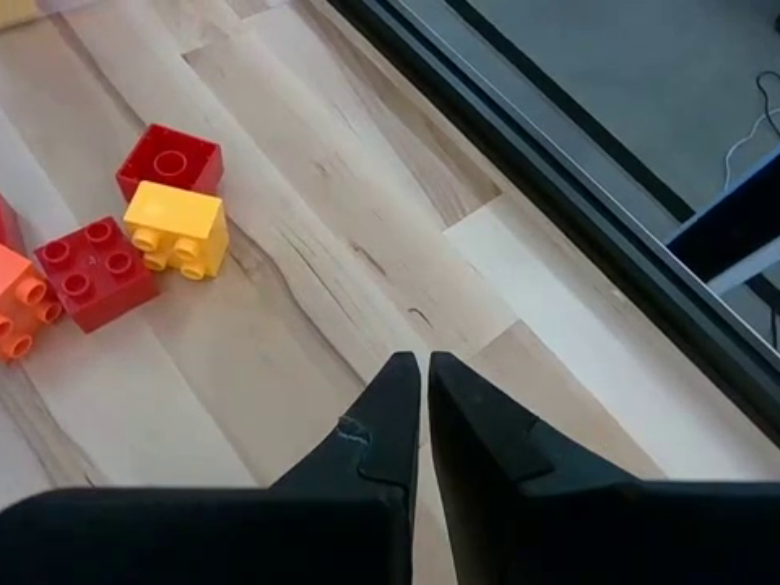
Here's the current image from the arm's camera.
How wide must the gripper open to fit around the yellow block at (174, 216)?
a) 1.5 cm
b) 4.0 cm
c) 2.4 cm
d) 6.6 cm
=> b
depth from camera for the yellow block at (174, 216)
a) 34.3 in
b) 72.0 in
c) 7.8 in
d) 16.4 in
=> c
